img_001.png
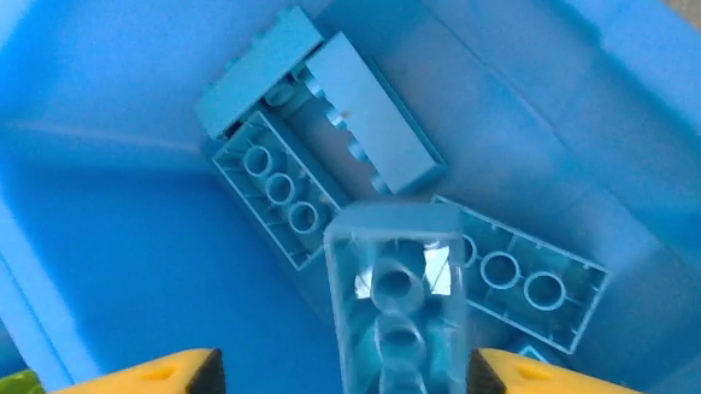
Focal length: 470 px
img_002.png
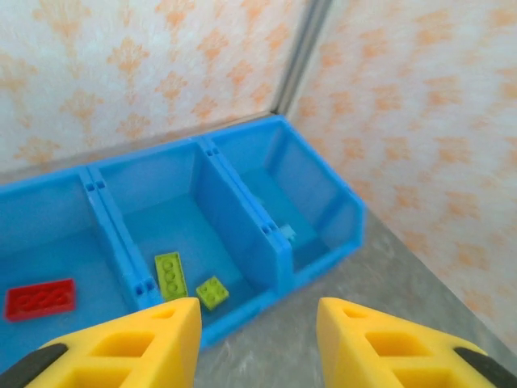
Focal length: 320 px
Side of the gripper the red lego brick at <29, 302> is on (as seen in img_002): left
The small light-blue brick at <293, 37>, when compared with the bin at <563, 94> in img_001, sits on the left.
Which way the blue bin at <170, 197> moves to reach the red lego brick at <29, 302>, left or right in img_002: left.
